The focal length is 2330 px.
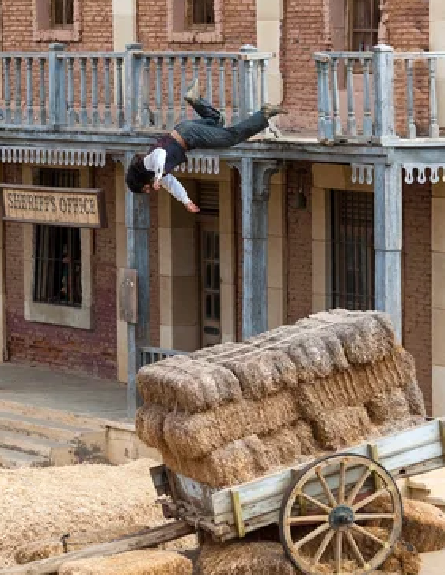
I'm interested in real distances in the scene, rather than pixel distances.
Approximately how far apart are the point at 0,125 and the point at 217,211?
273 cm

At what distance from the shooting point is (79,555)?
19308mm

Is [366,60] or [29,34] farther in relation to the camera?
[29,34]

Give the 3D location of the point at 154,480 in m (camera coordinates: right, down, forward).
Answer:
(-0.58, 1.64, 19.72)

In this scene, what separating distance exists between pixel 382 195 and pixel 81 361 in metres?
8.53

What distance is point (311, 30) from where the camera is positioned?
24753mm

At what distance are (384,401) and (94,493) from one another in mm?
3298

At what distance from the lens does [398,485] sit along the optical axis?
21004mm

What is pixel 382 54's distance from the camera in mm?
21462

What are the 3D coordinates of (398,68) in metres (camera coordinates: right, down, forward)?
(1.73, -2.15, 22.90)

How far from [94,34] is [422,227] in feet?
20.0

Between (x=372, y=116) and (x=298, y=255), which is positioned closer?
(x=372, y=116)

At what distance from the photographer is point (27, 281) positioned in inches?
1188

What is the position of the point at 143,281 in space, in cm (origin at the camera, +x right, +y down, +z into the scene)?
(-85, -7, 2504)

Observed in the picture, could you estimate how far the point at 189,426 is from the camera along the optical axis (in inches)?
738

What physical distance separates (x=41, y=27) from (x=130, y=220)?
4842mm

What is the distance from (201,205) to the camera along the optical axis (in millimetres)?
27434

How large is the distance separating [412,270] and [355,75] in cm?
209

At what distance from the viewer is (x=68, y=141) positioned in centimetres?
2575

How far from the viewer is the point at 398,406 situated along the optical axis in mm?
19657

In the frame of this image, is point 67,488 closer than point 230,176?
Yes
